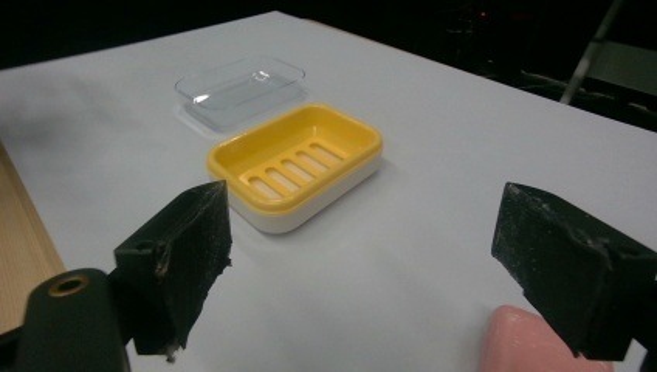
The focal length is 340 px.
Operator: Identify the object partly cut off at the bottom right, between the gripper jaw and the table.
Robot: It is a pink block with rounded corners that looks like a bar of soap.
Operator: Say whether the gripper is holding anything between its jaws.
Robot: No, it's empty.
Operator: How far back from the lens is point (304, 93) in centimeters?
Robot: 41.8cm
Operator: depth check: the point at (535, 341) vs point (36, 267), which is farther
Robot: Point (36, 267)
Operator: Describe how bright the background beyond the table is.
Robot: Very dark
